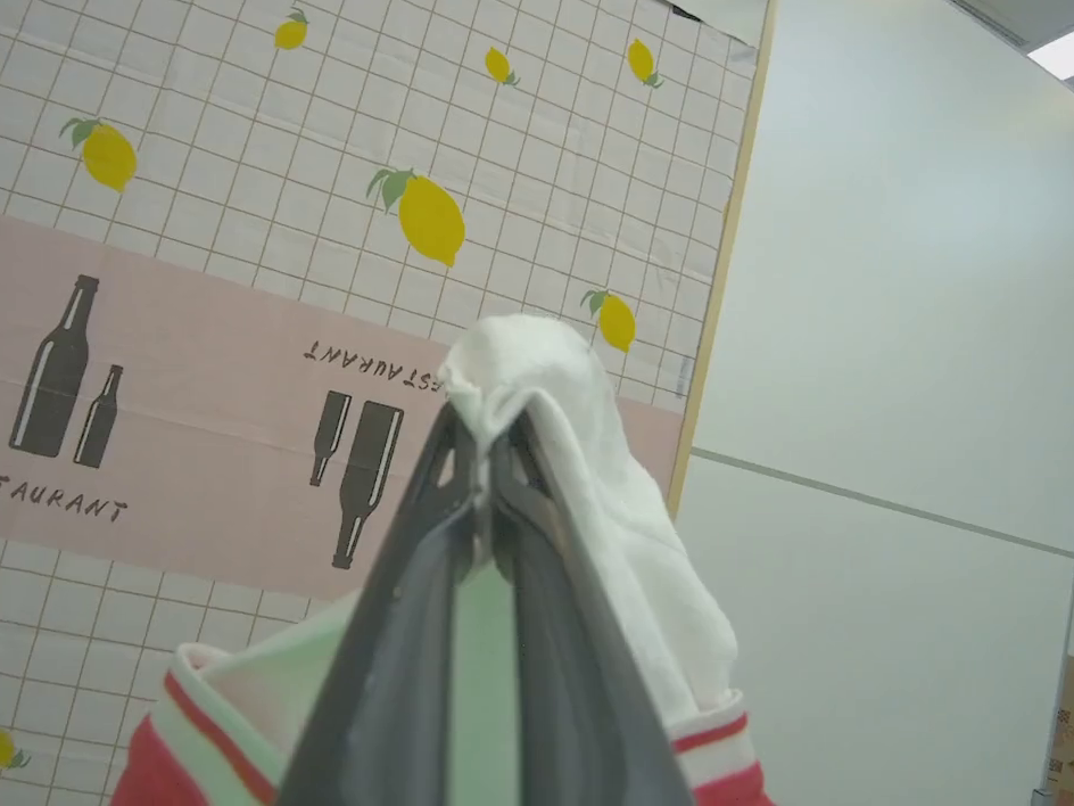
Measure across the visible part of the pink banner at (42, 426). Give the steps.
Real size ≈ 28.0 cm
Opposite edges: (10, 537), (95, 244)
Apparent size = √((95 − 10)² + (537 − 244)²) = 305 px
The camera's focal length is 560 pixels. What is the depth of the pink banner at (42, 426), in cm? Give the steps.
Depth = focal length × real size / apparent size = 560 × 28.0 / 305 = 51.4 cm
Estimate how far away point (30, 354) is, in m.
0.496
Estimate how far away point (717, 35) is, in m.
0.715
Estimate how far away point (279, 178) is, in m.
0.560
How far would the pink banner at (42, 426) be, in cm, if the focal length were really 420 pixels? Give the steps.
Depth = focal length × real size / apparent size = 420 × 28.0 / 305 = 38.6 cm
